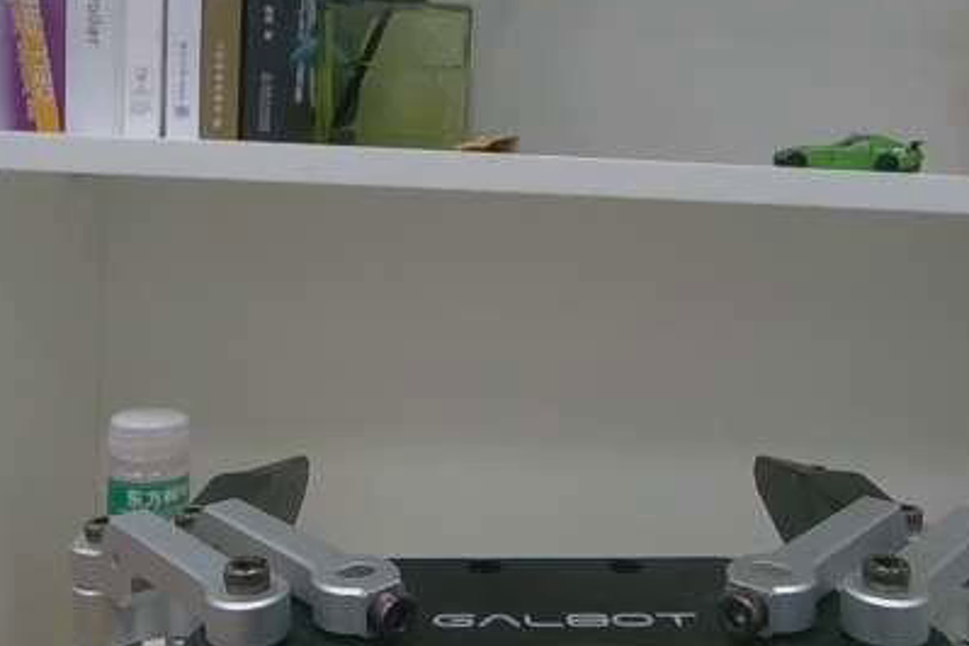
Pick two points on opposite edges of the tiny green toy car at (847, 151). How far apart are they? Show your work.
Real span ≈ 7.3 cm
Endpoints: (785, 149), (921, 154)
Apparent span = √((921 - 785)² + (154 - 149)²) = 136 px
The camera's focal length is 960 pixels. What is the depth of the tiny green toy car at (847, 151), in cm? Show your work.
Distance from the camera = focal length · real span / apparent span = 960 · 7.3 / 136 = 51.5 cm
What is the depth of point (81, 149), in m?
0.436
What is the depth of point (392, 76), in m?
0.559
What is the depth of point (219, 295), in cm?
68.9
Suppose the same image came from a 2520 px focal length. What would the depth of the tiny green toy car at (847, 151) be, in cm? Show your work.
Distance from the camera = focal length · real span / apparent span = 2520 · 7.3 / 136 = 135.3 cm
